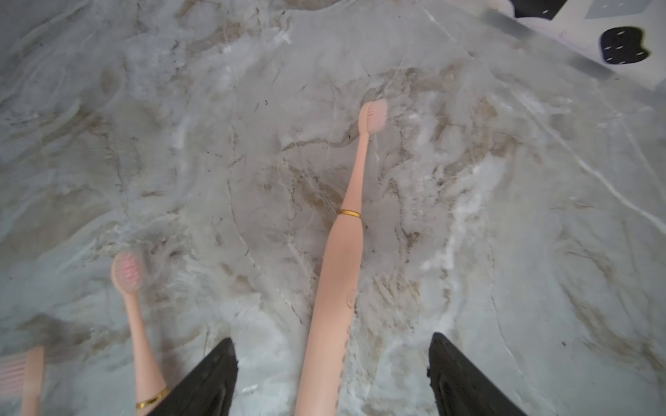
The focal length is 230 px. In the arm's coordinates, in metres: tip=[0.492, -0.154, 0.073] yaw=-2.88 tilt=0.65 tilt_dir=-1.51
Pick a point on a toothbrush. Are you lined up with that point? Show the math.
Toothbrush: at (342, 259)
Where the gripper would land if lowered vertically: (318, 321)
Offset right in the picture: about 0.013 m
Offset up in the picture: about 0.033 m
Picture right, in the arm's axes = (cos(yaw), sin(yaw)) = (cos(-2.88), sin(-2.88)) = (-0.966, -0.259)
Picture up, in the arm's axes = (-sin(yaw), cos(yaw)) = (0.259, -0.966)
Move = offset right * picture right + offset up * picture up = 0.013 * (-0.966, -0.259) + 0.033 * (0.259, -0.966) = (-0.004, -0.035) m
Goal = tip + move = (0.492, -0.154) + (-0.004, -0.035) = (0.488, -0.189) m
Length of the move = sqrt((-0.004)^2 + (-0.035)^2) = 0.035 m
Lined up (within 0.02 m)? 0.035 >= 0.02, so no
